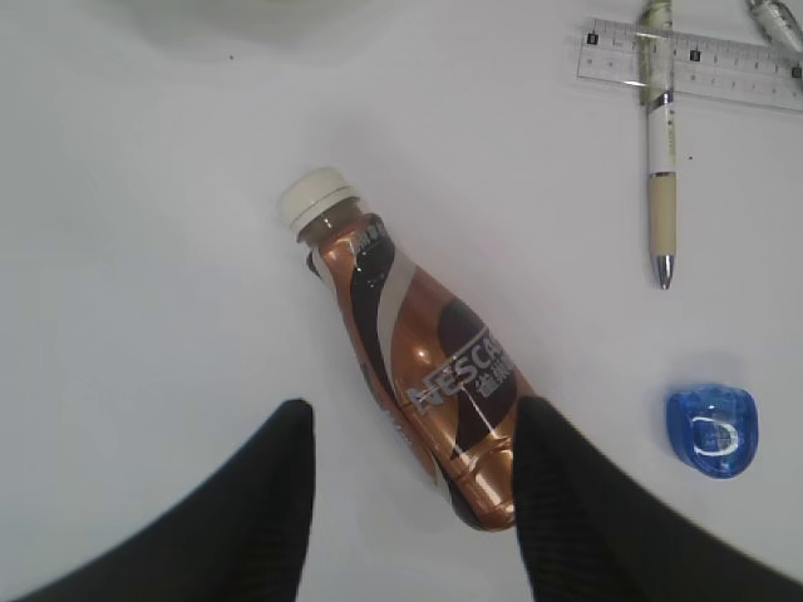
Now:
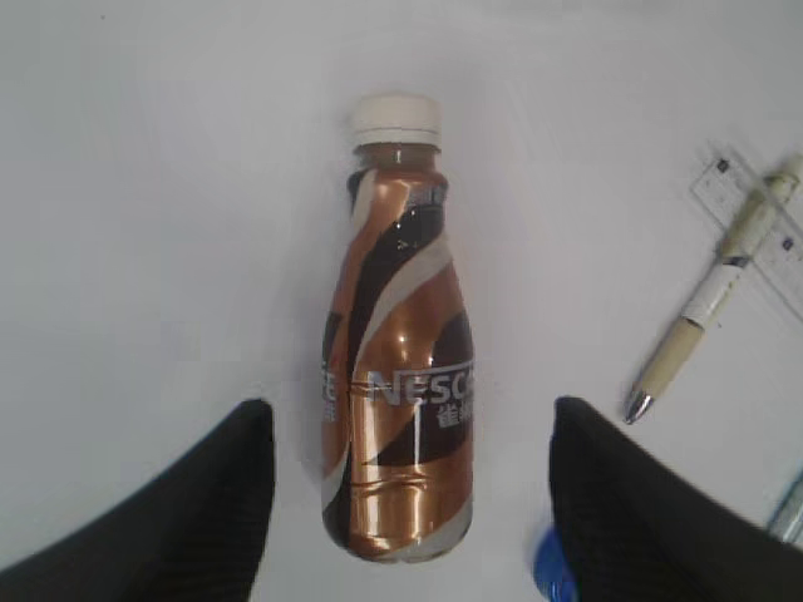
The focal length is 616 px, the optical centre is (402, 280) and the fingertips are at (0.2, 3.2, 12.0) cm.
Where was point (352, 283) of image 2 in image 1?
[356, 333]
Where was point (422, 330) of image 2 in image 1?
[425, 335]
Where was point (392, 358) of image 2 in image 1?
[419, 369]
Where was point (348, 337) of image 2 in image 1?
[377, 376]
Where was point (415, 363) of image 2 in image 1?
[437, 361]
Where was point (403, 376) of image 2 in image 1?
[432, 379]
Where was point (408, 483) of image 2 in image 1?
[497, 450]
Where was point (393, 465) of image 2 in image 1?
[474, 445]
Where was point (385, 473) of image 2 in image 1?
[473, 454]
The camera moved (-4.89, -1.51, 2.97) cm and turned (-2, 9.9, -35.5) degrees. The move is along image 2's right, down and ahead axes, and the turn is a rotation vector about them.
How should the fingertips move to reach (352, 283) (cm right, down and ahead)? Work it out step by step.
In image 1: (356, 333)
Lens distortion: small
Without the rotation = (356, 333) rotated by (2, -9.9, 35.5) degrees = (237, 244)
Shift in x = 237 − 352 = -115 px
Pixels from centre = 237 − 402 = -165 px
Depth = (focal length × move right − pixels from centre × move ahead) ÷ shift = (616 × (-4.89) − (-165) × 2.97) ÷ (-115) = (-3012.24 − (-490.05)) ÷ (-115) = -2522.19 ÷ (-115) = 21.9 cm
Right of the camera = (x − centre x) × depth ÷ focal length = (352 − 402) × 21.9 ÷ 616 = -1.8 cm
Down from the camera = (y − centre y) × depth ÷ focal length = (283 − 280) × 21.9 ÷ 616 = 0.1 cm
From the fingertips = (right, down, depth) − fingertips = (-1.8, 0.1, 21.9) − (0.2, 3.2, 12.0) = (-2.0, -3.1, 9.9) cm
Between the fingers? no
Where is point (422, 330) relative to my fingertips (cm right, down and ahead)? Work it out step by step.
In image 1: (425, 335)
Lens distortion: small
Without the rotation = (425, 335) rotated by (2, -9.9, 35.5) degrees = (295, 286)
Shift in x = 295 − 422 = -127 px
Pixels from centre = 295 − 402 = -107 px
Depth = (focal length × move right − pixels from centre × move ahead) ÷ shift = (616 × (-4.89) − (-107) × 2.97) ÷ (-127) = (-3012.24 − (-317.79)) ÷ (-127) = -2694.45 ÷ (-127) = 21.2 cm
Right of the camera = (x − centre x) × depth ÷ focal length = (422 − 402) × 21.2 ÷ 616 = 0.7 cm
Down from the camera = (y − centre y) × depth ÷ focal length = (330 − 280) × 21.2 ÷ 616 = 1.7 cm
From the fingertips = (right, down, depth) − fingertips = (0.7, 1.7, 21.2) − (0.2, 3.2, 12.0) = (0.5, -1.5, 9.2) cm
Between the fingers? no
